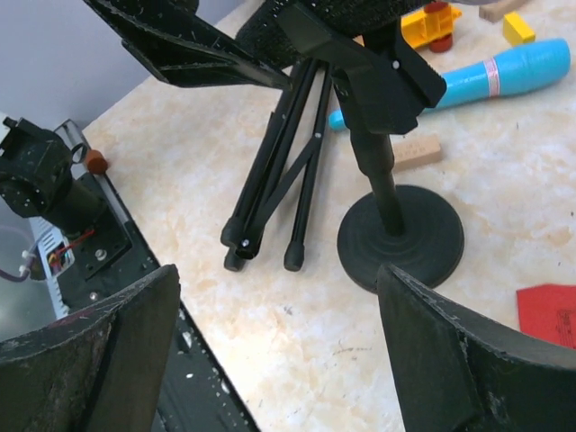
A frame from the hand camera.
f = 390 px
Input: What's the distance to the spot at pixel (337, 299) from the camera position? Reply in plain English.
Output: The camera is 34.4 centimetres from the spot at pixel (337, 299).
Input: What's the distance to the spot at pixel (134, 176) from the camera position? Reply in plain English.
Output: The camera is 56.0 centimetres from the spot at pixel (134, 176).
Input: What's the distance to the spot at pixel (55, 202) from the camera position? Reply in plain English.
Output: The camera is 46.6 centimetres from the spot at pixel (55, 202).
